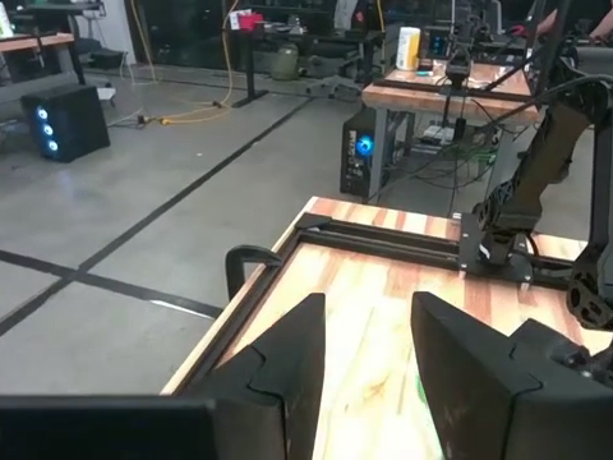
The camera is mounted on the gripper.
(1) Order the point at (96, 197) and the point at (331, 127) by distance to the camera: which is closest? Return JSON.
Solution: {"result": "point at (96, 197)"}
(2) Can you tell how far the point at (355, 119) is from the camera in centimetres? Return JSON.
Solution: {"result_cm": 262}
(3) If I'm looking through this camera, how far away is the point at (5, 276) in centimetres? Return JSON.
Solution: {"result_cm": 217}
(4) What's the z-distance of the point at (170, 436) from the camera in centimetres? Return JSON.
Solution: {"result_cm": 4}
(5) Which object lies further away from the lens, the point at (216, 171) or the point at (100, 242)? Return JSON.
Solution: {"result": "point at (216, 171)"}
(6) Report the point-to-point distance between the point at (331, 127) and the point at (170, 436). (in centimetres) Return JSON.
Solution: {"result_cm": 411}
